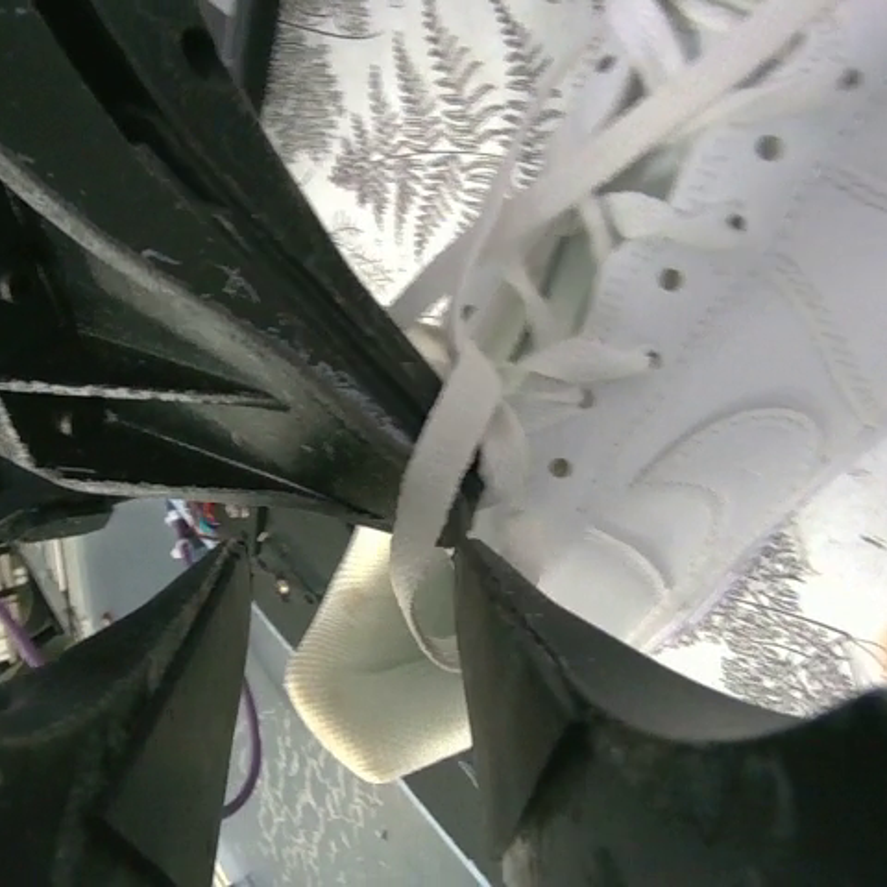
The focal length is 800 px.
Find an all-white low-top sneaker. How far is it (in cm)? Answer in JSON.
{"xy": [828, 193], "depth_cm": 13.4}
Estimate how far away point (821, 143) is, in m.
0.13
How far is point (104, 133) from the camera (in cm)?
10.5
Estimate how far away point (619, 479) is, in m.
0.15
